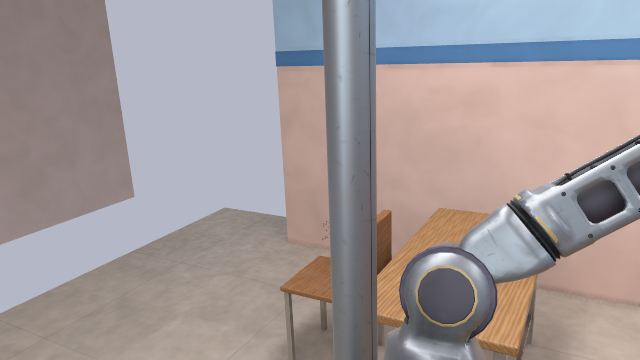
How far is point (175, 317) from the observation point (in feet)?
10.723

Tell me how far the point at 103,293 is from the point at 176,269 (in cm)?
57.3

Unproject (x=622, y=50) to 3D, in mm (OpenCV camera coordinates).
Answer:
(1763, -755, 2839)

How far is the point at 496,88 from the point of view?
3.233 meters

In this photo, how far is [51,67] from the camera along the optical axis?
494.7cm

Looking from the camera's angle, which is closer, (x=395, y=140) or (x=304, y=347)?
(x=304, y=347)

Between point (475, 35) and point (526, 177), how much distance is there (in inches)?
39.68

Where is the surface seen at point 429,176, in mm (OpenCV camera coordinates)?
(812, -26, 3615)

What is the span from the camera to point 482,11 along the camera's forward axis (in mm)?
3153

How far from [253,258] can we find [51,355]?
1644 millimetres

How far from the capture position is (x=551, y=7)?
296.2 centimetres

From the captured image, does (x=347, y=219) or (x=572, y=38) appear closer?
(x=347, y=219)

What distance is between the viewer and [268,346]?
2.909m

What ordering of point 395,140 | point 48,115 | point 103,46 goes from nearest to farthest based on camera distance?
point 395,140 → point 48,115 → point 103,46

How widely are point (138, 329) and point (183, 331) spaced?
0.306 meters

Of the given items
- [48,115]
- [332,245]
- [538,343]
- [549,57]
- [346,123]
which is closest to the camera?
[346,123]

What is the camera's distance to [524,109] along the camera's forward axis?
318.3 cm

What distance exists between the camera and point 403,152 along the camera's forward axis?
3665mm

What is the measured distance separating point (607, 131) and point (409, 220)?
1467 millimetres

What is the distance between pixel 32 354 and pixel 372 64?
10.666 ft

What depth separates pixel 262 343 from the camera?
115.78 inches

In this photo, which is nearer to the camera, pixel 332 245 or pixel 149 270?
pixel 332 245

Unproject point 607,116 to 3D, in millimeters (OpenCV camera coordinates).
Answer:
(1751, -387, 2968)
